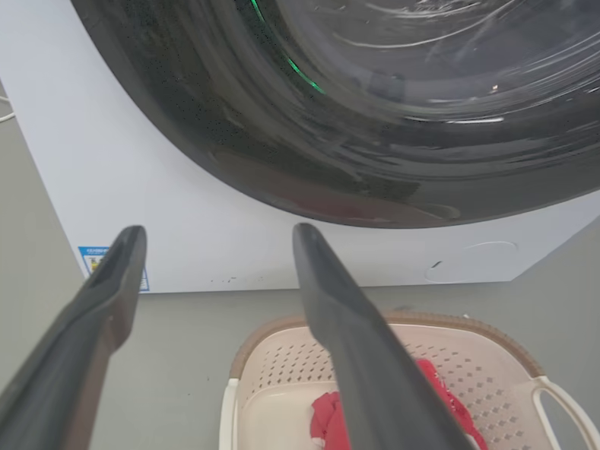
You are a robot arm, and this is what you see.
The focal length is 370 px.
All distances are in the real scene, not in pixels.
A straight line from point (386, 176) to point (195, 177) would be 160 mm long.
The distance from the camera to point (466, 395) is 469 mm.
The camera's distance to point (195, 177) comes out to 321 mm.
